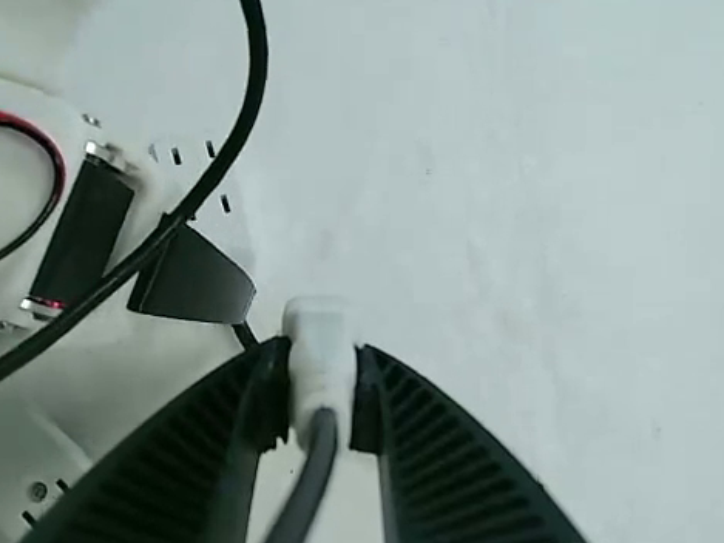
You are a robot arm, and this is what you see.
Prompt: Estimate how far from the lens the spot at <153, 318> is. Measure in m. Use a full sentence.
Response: The z-distance from the camera to the spot at <153, 318> is 0.242 m.

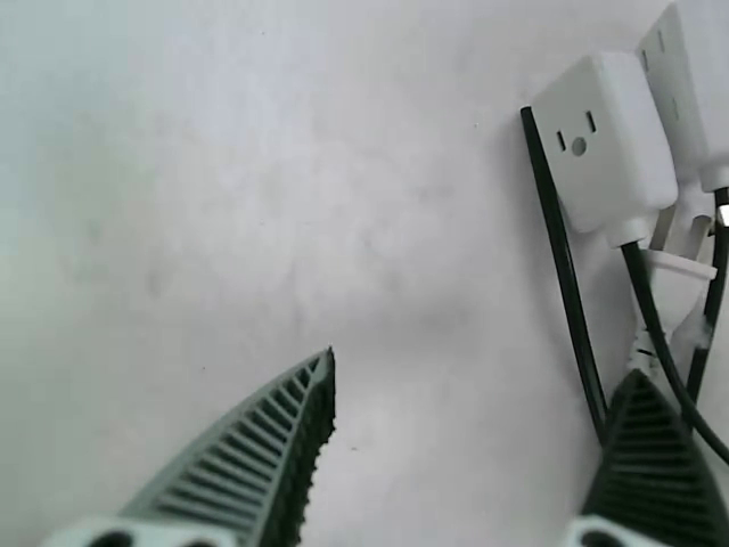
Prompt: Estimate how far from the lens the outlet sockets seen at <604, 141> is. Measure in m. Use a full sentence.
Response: The z-distance from the camera to the outlet sockets seen at <604, 141> is 0.137 m.

